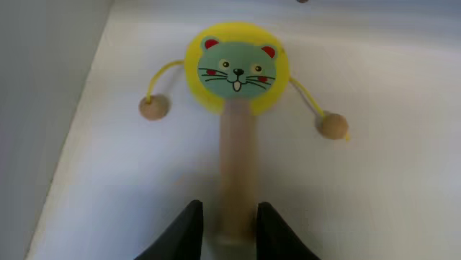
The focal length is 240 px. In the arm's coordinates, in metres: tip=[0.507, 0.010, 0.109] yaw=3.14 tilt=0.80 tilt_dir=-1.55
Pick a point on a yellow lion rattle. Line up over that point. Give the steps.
Yellow lion rattle: pixel (236, 65)
Spot straight below the gripper: (230, 204)
Error right in the image ≈ 0.002 m
Error up in the image ≈ 0.054 m
Image right, in the arm's axes = (cos(yaw), sin(yaw)) = (cos(3.14), sin(3.14)) = (-1.000, 0.002)
Image up, in the arm's axes = (-sin(yaw), cos(yaw)) = (-0.002, -1.000)
Move = error right × image right + error up × image up = 0.002 × (-1.000, 0.002) + 0.054 × (-0.002, -1.000) = (-0.002, -0.054) m
Goal = tip + move = (0.507, 0.010) + (-0.002, -0.054) = (0.505, -0.044) m
Length of the move = √((-0.002)² + (-0.054)²) = 0.054 m
Lined up before moving (within 0.02 m)? 0.054 ≥ 0.02, so no
